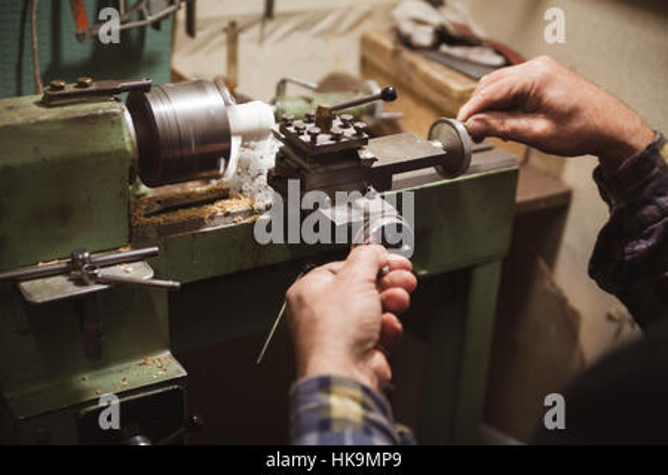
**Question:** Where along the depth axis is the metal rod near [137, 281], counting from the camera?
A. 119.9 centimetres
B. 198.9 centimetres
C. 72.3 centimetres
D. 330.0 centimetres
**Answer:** A

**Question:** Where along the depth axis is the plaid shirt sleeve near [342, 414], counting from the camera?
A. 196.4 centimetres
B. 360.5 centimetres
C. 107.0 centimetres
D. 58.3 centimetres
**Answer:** C

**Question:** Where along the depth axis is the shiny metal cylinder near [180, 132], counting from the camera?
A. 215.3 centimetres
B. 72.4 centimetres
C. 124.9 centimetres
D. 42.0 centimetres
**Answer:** C

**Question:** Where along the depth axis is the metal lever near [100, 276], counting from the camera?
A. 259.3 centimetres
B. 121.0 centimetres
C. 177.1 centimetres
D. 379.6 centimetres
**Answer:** B

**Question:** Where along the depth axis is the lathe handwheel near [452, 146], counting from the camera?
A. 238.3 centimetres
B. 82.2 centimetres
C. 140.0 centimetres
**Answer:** C

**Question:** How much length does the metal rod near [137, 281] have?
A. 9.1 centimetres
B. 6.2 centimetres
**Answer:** A

